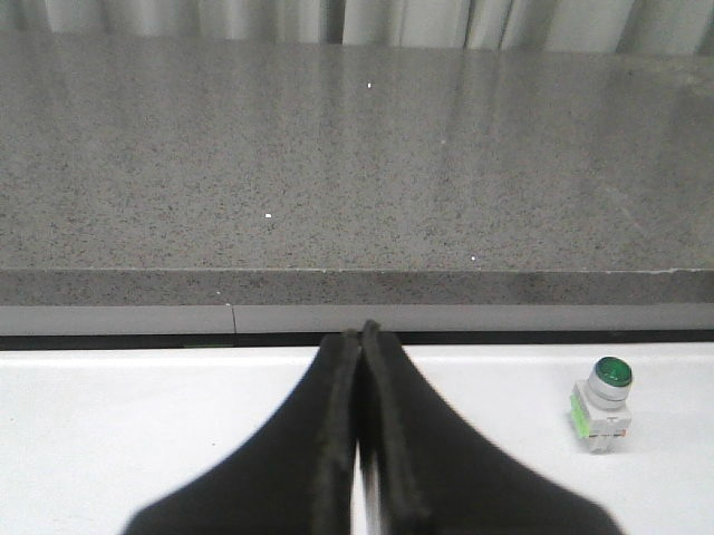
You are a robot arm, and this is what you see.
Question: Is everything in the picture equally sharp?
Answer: No, the dark gripper in the foreground is blurry while the speckled counter behind it looks sharper.

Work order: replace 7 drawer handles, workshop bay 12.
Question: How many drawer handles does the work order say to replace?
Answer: 7 drawer handles

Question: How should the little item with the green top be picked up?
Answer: Grip it gently by the sides of its pale body, keeping pressure off the green top.

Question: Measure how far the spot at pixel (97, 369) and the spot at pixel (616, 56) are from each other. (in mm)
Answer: 940

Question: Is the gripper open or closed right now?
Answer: It looks closed, with the dark fingers meeting at a point.

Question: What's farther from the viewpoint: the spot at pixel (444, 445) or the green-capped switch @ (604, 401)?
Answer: green-capped switch @ (604, 401)

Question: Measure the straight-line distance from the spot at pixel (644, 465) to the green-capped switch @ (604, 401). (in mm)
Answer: 73

